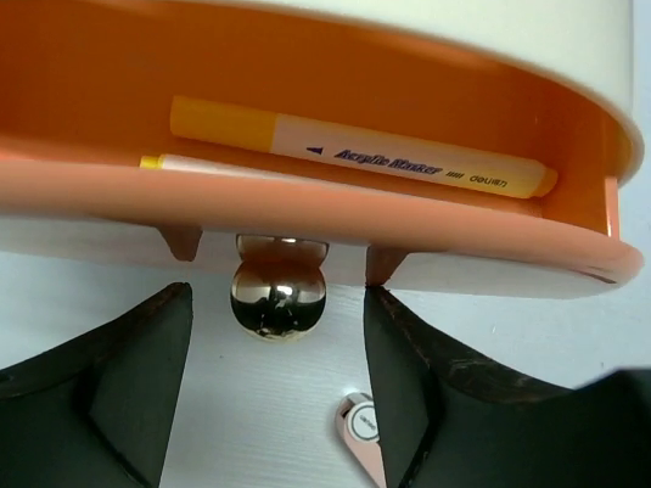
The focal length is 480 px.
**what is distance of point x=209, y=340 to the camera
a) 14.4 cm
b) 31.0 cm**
b) 31.0 cm

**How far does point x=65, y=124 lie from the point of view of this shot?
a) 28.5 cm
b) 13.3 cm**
b) 13.3 cm

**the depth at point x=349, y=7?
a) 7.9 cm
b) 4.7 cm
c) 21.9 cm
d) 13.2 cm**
a) 7.9 cm

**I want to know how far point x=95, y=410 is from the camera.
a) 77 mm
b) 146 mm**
a) 77 mm

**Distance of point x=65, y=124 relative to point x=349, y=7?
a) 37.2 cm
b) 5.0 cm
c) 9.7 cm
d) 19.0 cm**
c) 9.7 cm

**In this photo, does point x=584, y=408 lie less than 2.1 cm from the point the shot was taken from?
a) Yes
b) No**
b) No

